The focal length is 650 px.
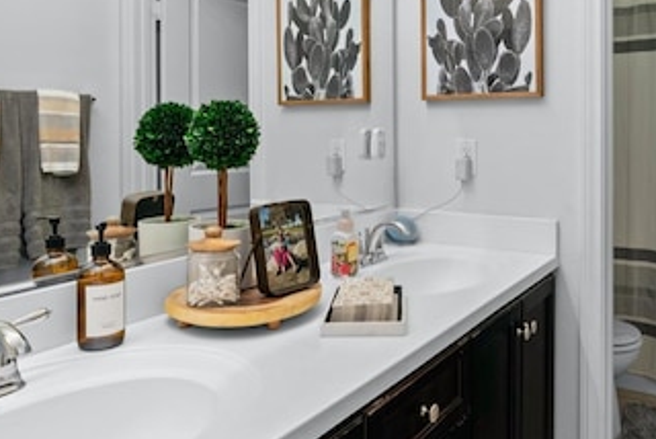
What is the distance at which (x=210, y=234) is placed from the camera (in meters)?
1.36

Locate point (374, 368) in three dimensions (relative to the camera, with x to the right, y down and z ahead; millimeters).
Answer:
(80, 237, 1089)

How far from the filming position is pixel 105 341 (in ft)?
4.04

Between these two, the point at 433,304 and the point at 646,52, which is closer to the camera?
the point at 433,304

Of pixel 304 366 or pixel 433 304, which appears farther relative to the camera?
pixel 433 304

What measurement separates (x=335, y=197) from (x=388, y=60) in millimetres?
496

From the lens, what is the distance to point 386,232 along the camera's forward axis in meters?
2.07

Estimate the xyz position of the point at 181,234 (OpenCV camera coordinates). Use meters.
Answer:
(-0.30, 0.03, 1.47)

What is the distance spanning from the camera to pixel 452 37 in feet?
6.36

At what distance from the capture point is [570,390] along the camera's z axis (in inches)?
73.4

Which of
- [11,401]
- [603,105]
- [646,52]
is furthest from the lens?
[646,52]

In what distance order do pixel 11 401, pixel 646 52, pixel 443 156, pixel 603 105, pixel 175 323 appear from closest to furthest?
pixel 11 401
pixel 175 323
pixel 603 105
pixel 443 156
pixel 646 52

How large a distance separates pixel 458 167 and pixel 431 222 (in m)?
0.21

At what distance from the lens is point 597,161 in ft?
5.63

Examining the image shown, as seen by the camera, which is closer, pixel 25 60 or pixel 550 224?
pixel 25 60

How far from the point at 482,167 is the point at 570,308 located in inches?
19.2

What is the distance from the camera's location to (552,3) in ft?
5.71

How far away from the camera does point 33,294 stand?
1223 millimetres

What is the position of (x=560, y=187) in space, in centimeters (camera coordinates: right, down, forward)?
(67, -9, 180)

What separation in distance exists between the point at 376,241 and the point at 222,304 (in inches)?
28.0

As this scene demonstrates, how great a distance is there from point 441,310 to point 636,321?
182 centimetres

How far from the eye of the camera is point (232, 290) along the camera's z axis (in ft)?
4.31

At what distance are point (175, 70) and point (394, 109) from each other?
34.1 inches
